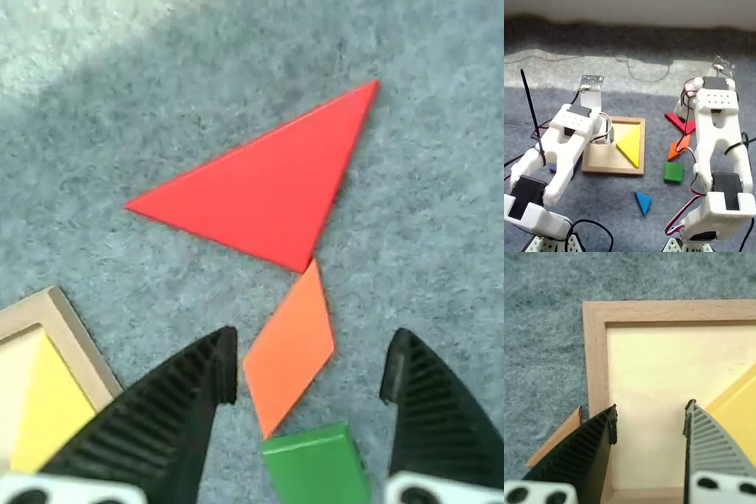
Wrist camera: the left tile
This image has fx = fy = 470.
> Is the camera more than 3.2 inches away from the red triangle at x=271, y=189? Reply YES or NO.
YES
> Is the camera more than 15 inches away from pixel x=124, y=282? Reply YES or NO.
NO
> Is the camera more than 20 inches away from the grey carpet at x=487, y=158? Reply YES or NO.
NO
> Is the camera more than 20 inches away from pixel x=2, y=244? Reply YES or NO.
NO
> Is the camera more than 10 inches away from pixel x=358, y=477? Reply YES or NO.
NO
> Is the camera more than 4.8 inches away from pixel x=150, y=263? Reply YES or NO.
YES
